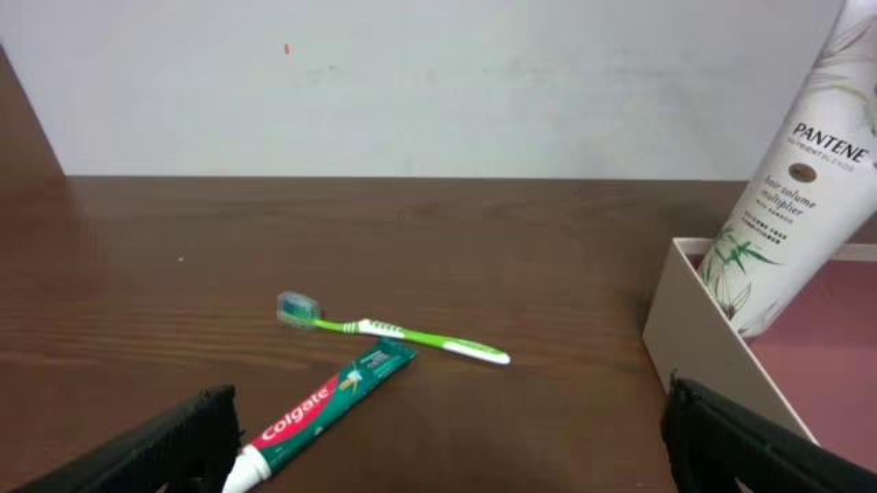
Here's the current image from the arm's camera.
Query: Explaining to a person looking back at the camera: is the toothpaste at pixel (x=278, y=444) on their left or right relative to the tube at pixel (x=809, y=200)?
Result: Right
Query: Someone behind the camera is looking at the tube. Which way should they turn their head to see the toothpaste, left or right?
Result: Left
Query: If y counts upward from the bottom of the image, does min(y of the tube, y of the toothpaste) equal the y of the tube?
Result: No
